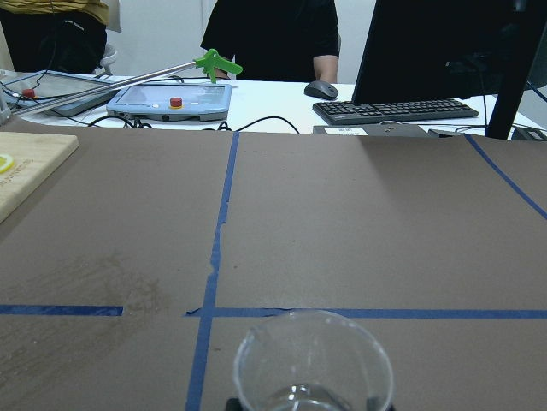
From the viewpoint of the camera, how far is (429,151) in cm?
63.9

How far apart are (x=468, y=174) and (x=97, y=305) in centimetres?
51.4

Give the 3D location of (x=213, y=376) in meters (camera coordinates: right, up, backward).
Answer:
(-0.044, -0.124, -0.286)

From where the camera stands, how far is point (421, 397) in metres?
0.28

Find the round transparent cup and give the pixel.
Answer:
(314, 364)

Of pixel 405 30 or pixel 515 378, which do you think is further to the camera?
pixel 405 30

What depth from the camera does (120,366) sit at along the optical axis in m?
0.29

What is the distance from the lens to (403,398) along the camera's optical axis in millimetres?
278

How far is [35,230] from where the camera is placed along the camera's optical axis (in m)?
0.42

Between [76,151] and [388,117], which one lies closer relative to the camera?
[76,151]

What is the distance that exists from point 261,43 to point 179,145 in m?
0.98

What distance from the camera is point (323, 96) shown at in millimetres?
1167

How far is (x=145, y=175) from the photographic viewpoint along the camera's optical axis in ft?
1.74

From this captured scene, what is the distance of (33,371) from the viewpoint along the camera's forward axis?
0.28 meters

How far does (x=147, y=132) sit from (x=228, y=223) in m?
0.29

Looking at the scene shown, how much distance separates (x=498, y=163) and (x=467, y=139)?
0.284 ft

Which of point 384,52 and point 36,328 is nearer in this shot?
point 36,328

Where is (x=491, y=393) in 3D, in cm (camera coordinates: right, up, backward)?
(15.7, -13.7, -28.5)
